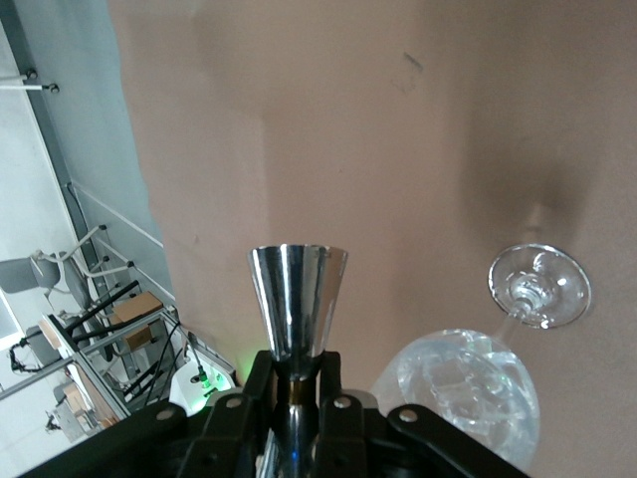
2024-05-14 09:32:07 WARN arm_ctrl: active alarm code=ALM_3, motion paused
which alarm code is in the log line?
ALM_3
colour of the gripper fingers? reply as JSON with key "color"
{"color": "black"}
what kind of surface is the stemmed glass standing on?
a plain brownish tabletop
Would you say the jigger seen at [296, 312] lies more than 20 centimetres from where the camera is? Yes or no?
no
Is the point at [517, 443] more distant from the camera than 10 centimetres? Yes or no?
yes
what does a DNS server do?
It translates domain names into IP addresses.
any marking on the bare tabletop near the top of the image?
Yes, there's a small dark scuff mark on it.
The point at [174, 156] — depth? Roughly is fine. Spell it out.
fifty-eight centimetres
